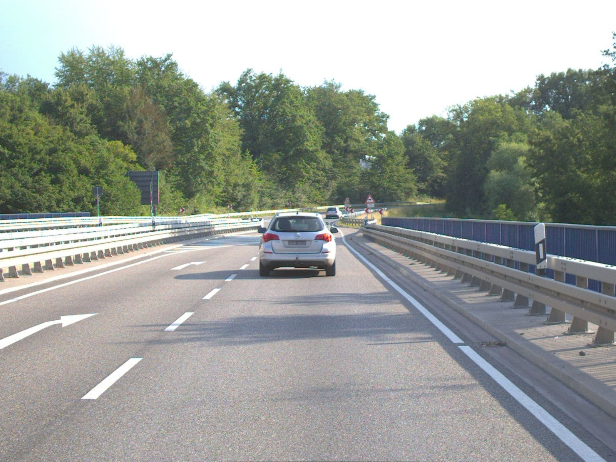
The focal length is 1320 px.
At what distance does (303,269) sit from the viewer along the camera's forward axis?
2912cm

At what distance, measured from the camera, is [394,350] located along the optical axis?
13957 millimetres

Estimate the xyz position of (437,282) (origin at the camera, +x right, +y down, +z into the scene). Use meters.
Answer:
(2.45, 0.97, 24.81)

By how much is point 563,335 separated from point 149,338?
15.2ft

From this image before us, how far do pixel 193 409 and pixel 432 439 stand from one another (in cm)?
205

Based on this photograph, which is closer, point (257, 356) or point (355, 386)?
point (355, 386)

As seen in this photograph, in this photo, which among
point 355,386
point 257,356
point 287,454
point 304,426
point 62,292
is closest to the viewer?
point 287,454

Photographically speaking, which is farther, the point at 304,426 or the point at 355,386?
the point at 355,386

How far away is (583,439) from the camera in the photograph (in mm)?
8670

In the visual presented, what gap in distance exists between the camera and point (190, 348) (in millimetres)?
14054

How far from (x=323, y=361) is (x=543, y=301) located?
5.48 metres

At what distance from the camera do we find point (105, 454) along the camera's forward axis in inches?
324

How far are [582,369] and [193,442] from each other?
4446 mm

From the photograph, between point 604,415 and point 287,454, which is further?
point 604,415

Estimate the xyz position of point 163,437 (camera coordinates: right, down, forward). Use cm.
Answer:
(-95, 135, 871)

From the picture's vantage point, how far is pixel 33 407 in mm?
9970

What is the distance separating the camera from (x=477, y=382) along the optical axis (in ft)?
37.6

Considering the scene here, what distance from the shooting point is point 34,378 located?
457 inches

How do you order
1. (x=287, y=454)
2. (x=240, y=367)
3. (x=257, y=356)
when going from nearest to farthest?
1. (x=287, y=454)
2. (x=240, y=367)
3. (x=257, y=356)

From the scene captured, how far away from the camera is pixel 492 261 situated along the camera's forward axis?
21.6 meters

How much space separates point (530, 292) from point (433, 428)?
991 cm

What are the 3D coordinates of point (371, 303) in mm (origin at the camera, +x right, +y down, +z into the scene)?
(959, 1092, 19967)

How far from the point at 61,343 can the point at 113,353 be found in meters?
1.18
